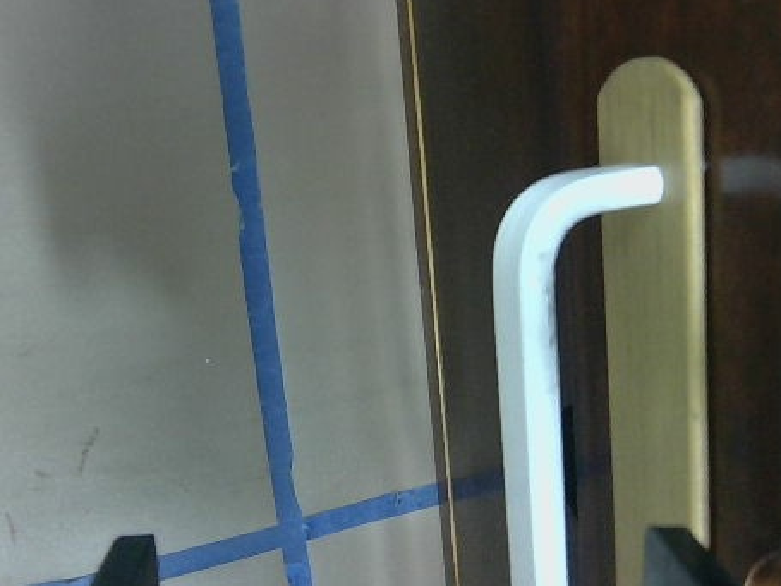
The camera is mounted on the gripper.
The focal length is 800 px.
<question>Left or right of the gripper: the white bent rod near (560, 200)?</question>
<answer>Right, I think.</answer>
